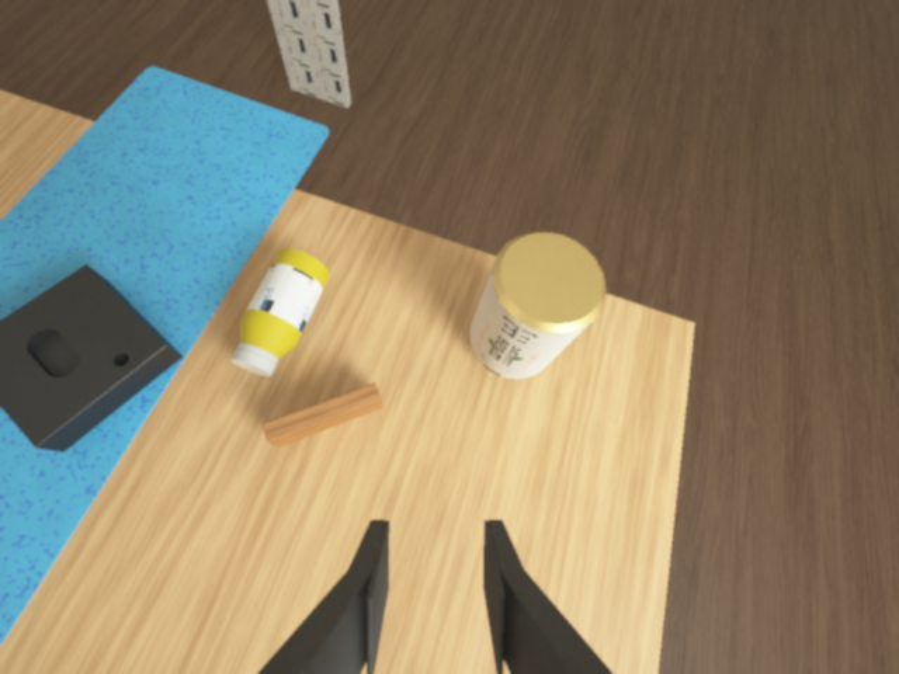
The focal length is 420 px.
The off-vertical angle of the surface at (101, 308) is 90 deg.
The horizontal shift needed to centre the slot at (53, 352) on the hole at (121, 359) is 4.6 cm.
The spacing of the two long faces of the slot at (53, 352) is 2.2 cm.
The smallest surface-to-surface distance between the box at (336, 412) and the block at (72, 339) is 9.6 cm.
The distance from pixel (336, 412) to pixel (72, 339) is 19.9 cm.
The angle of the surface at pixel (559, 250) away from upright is 90 deg.
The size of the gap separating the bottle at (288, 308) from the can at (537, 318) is 12.6 cm.
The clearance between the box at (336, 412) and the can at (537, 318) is 8.6 cm.
